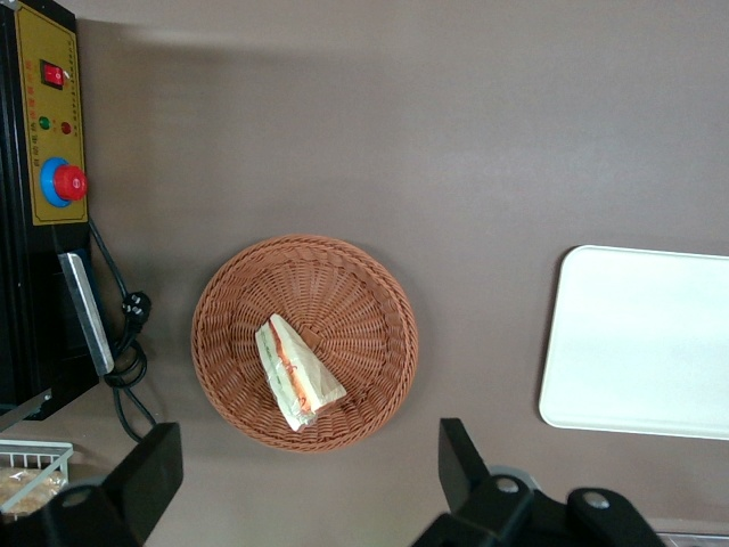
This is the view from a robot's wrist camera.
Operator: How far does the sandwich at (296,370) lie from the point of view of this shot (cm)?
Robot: 54.0 centimetres
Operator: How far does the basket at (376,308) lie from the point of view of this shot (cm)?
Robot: 60.6 centimetres
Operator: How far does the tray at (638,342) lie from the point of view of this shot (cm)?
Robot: 61.5 centimetres
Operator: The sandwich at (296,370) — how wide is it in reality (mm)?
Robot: 71 millimetres
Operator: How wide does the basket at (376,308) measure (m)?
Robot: 0.295 metres
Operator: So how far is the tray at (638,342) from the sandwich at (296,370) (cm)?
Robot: 47.3 centimetres
